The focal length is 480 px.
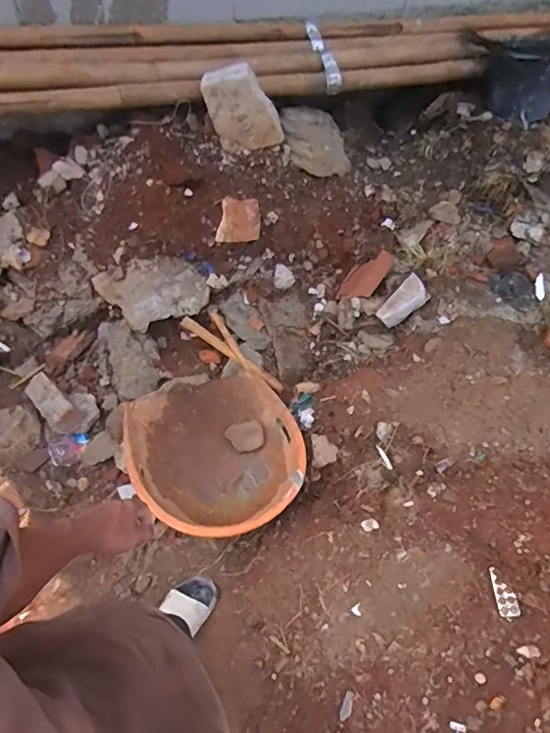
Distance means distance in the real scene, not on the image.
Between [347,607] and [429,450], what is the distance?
420 mm

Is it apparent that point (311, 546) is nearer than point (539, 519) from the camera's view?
No

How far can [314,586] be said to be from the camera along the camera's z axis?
114.2cm

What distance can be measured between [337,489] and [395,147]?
44.50 inches

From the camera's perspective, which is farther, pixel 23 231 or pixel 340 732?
pixel 23 231

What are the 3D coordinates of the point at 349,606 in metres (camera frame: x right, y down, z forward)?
(0.172, 0.555, 1.107)

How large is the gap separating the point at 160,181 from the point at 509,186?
41.09 inches

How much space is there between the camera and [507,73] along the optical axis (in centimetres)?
149.4

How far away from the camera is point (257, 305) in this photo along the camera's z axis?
1393mm

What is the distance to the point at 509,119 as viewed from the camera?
1.508 meters

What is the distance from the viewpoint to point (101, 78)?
1291 millimetres

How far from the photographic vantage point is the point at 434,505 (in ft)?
3.627

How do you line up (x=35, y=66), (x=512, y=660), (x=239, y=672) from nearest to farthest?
(x=512, y=660) < (x=239, y=672) < (x=35, y=66)

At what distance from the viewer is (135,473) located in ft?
3.966

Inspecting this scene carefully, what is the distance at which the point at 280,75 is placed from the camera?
139.4 cm

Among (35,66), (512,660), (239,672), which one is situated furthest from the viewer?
(35,66)

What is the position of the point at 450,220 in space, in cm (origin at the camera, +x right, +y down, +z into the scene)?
(54.7, -45.5, 148.8)

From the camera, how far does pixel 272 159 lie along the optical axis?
137.3 cm

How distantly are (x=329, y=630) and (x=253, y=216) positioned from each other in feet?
3.500

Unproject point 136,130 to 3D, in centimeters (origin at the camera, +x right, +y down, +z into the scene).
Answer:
(-38.4, -65.7, 132.7)

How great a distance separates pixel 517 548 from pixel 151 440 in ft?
2.893

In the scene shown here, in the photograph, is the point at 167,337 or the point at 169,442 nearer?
the point at 169,442

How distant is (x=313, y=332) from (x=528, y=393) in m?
0.594
